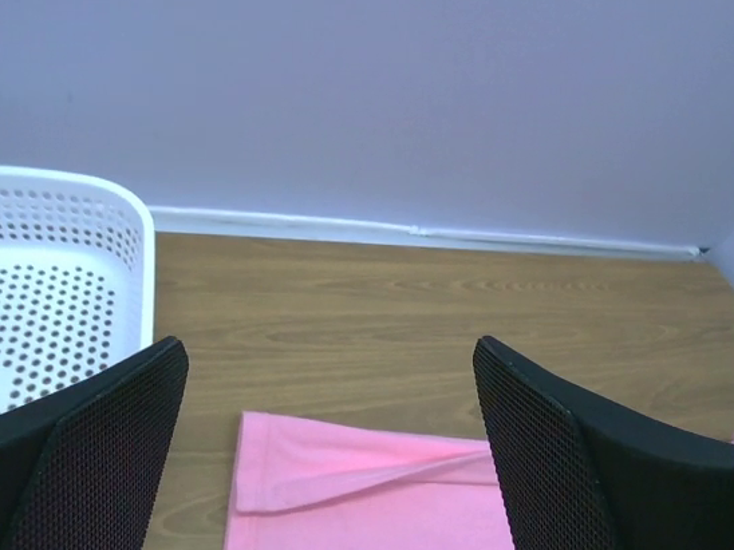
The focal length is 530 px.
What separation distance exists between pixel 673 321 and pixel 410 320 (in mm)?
405

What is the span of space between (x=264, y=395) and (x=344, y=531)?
5.42 inches

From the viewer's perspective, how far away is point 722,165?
76.1 centimetres

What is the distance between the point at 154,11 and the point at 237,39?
74 millimetres

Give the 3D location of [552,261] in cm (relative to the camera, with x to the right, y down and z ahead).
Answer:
(26.2, -1.9, 75.0)

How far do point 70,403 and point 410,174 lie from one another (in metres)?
0.59

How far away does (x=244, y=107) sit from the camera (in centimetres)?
53.6

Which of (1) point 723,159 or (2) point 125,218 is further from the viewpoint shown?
(1) point 723,159

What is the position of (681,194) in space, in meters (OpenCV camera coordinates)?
(0.467, -0.119, 0.792)

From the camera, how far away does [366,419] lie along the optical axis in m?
0.49

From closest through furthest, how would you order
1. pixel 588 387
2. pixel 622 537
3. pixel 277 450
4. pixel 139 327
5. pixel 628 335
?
pixel 622 537 → pixel 139 327 → pixel 277 450 → pixel 588 387 → pixel 628 335

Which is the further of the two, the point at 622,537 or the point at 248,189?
the point at 248,189

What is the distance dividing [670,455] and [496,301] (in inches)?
23.81

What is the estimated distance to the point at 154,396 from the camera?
12.4cm

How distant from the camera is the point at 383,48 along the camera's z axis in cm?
52.2

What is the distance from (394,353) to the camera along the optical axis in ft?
1.83

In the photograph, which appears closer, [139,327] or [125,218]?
[139,327]

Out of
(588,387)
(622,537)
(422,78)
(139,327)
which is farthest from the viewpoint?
(588,387)

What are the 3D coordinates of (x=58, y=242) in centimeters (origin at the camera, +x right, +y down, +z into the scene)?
(-30.5, -3.2, 50.3)

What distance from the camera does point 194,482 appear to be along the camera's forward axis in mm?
411

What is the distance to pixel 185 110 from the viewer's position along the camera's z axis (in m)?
0.52

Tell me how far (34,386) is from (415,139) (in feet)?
1.50

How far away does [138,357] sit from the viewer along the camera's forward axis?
122mm
